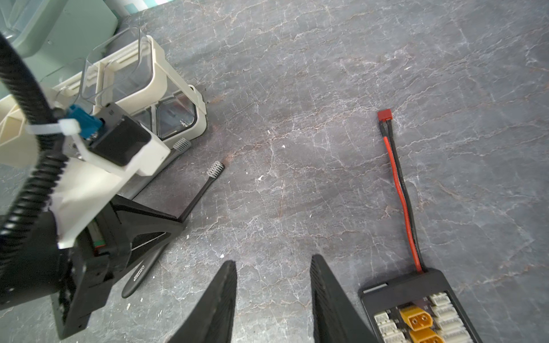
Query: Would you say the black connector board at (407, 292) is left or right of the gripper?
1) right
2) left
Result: 1
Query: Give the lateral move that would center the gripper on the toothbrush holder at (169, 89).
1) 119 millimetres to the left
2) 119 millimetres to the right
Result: 1
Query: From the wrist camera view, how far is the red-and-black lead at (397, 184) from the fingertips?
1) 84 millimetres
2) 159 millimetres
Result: 2
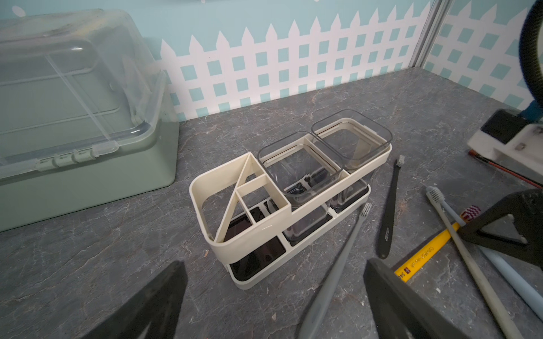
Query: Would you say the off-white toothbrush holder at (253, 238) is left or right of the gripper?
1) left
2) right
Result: 1
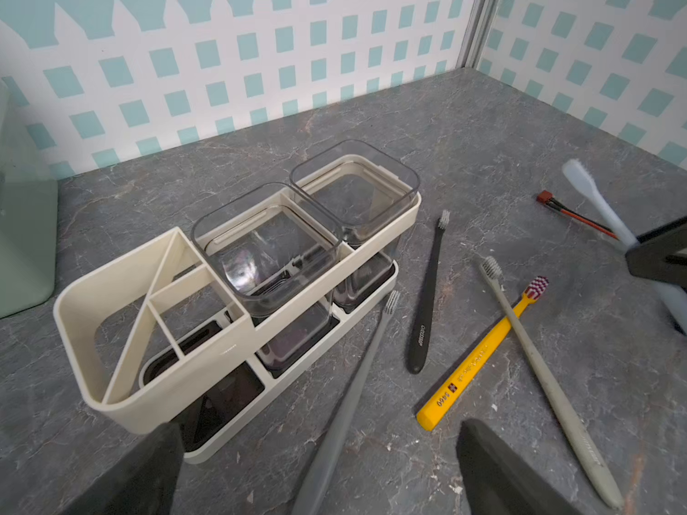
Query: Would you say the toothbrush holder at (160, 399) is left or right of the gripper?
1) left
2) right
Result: 1
